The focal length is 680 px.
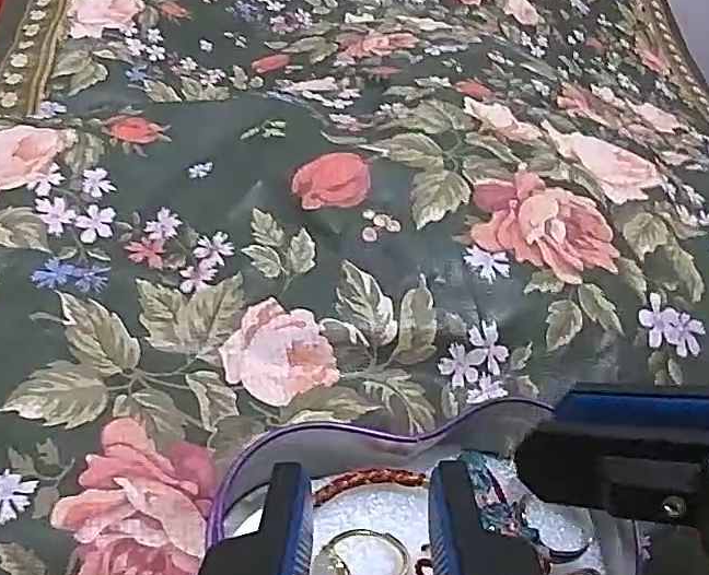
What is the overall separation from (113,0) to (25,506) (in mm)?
396

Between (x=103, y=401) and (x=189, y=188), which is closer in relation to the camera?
(x=103, y=401)

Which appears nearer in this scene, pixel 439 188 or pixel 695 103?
pixel 439 188

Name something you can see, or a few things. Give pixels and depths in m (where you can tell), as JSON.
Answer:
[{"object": "heart-shaped tray", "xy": [254, 476]}, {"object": "floral cloth", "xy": [374, 159], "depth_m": 0.245}]

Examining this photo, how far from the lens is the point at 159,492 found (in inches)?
6.20

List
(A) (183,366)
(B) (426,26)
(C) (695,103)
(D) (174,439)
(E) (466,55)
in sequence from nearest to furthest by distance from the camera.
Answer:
(D) (174,439) → (A) (183,366) → (E) (466,55) → (B) (426,26) → (C) (695,103)

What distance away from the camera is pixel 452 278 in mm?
217

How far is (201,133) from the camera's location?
26.1 centimetres

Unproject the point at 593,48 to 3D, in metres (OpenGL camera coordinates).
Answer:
(0.253, 0.257, -0.655)

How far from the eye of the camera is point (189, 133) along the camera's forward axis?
0.857ft

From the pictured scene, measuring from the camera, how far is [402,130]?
0.866 ft

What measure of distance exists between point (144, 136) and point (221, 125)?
0.103ft

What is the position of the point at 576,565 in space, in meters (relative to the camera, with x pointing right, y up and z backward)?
(0.054, -0.068, -0.148)

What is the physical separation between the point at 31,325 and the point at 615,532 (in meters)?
0.176

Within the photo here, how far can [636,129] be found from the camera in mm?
560

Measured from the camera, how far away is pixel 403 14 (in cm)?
53.4

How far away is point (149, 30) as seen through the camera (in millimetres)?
437

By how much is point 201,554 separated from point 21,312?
0.312 feet
